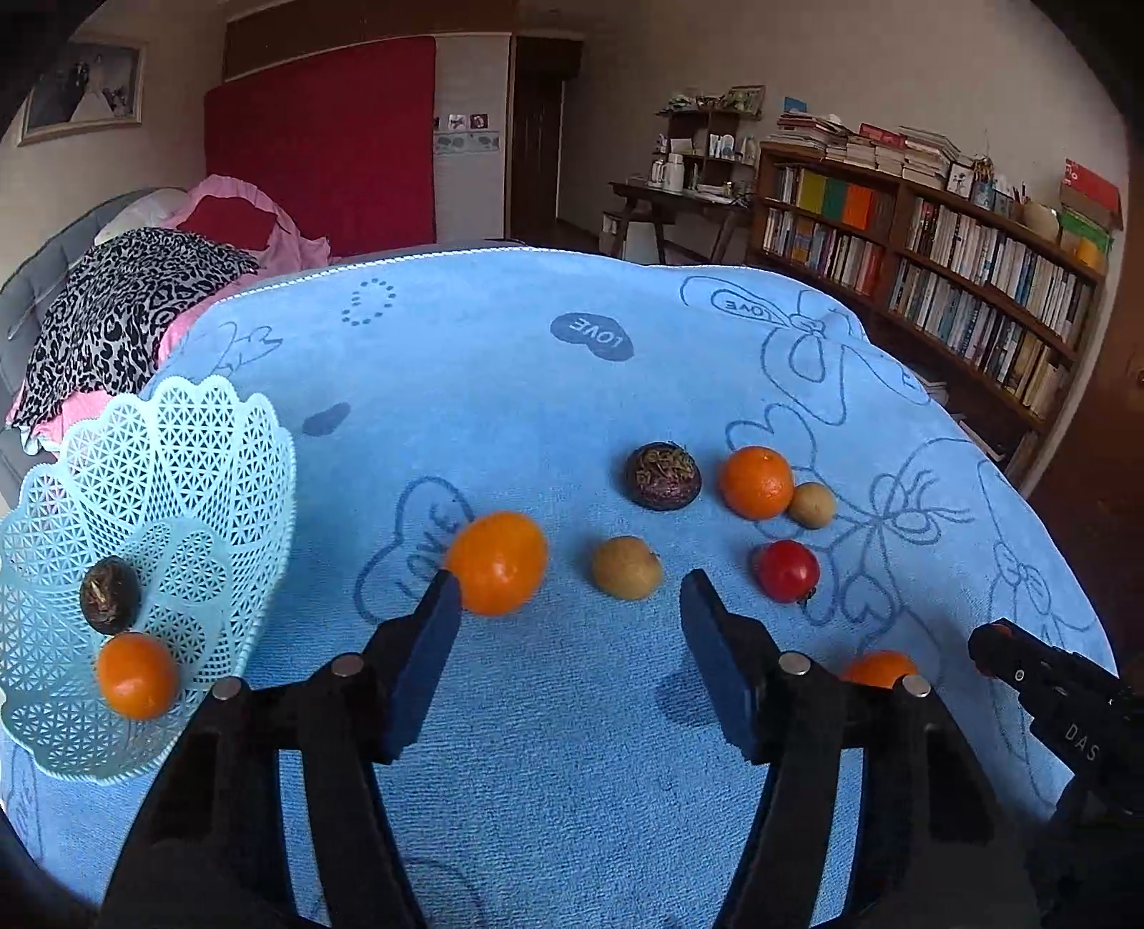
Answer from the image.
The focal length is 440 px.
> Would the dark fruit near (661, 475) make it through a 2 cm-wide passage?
No.
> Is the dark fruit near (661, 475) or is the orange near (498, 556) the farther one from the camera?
The dark fruit.
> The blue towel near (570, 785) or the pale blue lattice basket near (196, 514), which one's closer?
The blue towel.
